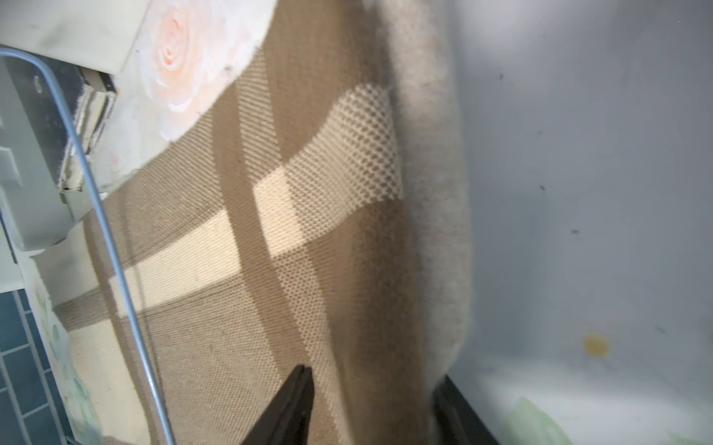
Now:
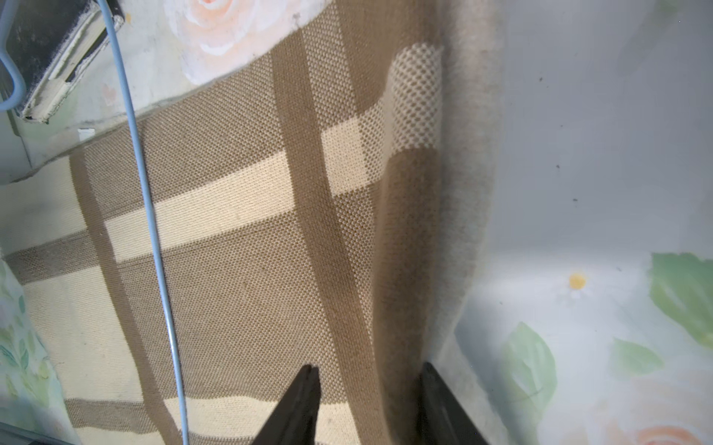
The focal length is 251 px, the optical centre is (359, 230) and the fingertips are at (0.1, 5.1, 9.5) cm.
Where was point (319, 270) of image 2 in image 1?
[272, 338]
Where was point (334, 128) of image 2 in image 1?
[263, 180]
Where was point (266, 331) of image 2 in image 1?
[236, 396]
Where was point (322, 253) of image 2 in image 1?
[272, 320]
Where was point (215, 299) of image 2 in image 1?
[190, 359]
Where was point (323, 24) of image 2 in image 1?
[252, 72]
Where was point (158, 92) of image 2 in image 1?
[144, 154]
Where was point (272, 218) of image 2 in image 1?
[223, 281]
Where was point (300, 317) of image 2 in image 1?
[263, 387]
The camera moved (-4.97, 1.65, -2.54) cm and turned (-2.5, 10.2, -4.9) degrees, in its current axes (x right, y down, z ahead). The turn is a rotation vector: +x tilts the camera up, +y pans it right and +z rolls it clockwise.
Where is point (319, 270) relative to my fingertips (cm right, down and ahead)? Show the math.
Same point in image 1: (272, 338)
Lens distortion: small
Without the rotation = (272, 338) rotated by (2.5, -10.2, 4.9) degrees = (211, 324)
Shift in x = 211 - 319 = -108 px
Pixels from centre = 211 - 359 = -148 px
Depth = (focal length × move right - pixels from centre × move ahead) / shift = (251 × (-4.97) - (-148) × (-2.54)) / (-108) = (-1247.47 - 375.92) / (-108) = -1623.39 / (-108) = 15.0 cm
Right of the camera = (x - centre x) × depth / focal length = (319 - 359) × 15.0 / 251 = -2.4 cm
Down from the camera = (y - centre y) × depth / focal length = (270 - 230) × 15.0 / 251 = 2.4 cm
From the fingertips = (right, down, depth) - fingertips = (-2.4, 2.4, 15.0) - (0.1, 5.1, 9.5) = (-2.5, -2.7, 5.5) cm
Would closing now pinch that exact spot? no
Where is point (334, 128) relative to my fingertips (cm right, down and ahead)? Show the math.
Same point in image 1: (263, 180)
Lens distortion: small
Without the rotation = (263, 180) rotated by (2.5, -10.2, 4.9) degrees = (212, 153)
Shift in x = 212 - 334 = -122 px
Pixels from centre = 212 - 359 = -147 px
Depth = (focal length × move right - pixels from centre × move ahead) / shift = (251 × (-4.97) - (-147) × (-2.54)) / (-122) = (-1247.47 - 373.38) / (-122) = -1620.85 / (-122) = 13.3 cm
Right of the camera ≈ -1.3 cm
Down from the camera ≈ -5.1 cm
From the fingertips = (right, down, depth) - fingertips = (-1.3, -5.1, 13.3) - (0.1, 5.1, 9.5) = (-1.4, -10.2, 3.8) cm
Would closing now pinch that exact spot? no
